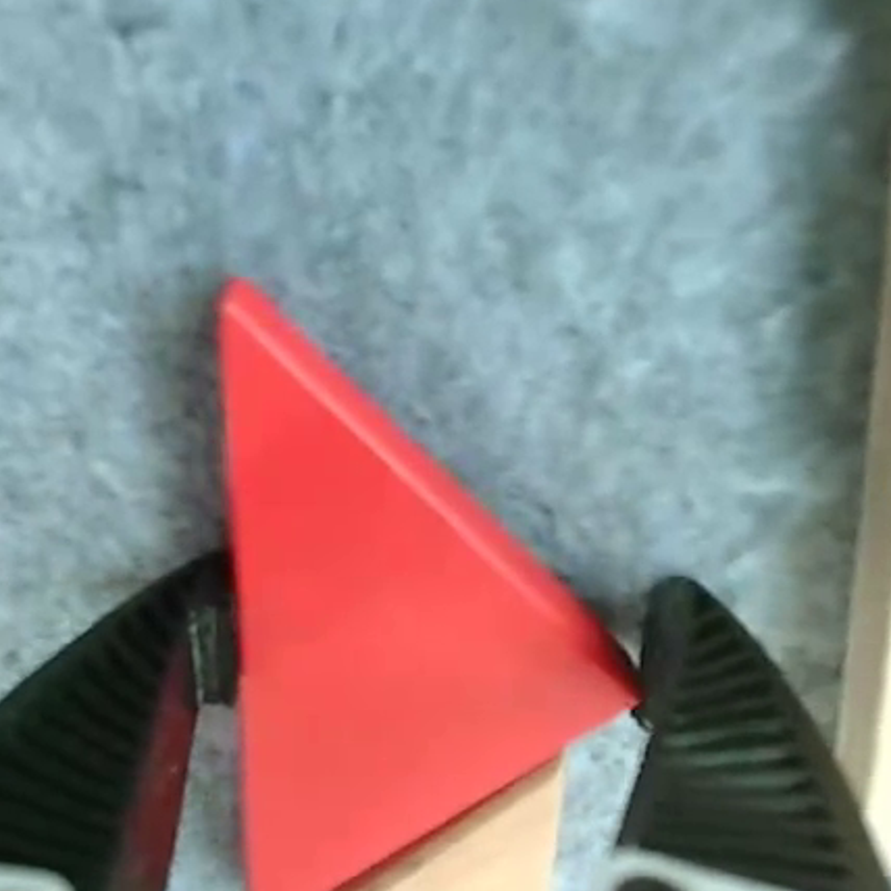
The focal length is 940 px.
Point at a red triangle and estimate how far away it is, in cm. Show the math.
Position in the image: (423, 665)
Edge pixels: (239, 596), (559, 581)
Span in the image = √((559 - 239)² + (596 - 581)²) = 320 px
Real span ≈ 3.7 cm
Depth = focal length × real span / span in the image = 940 × 3.7 / 320 = 10.9 cm
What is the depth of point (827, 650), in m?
0.118
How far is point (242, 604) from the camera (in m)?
0.108
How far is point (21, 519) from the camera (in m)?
0.114
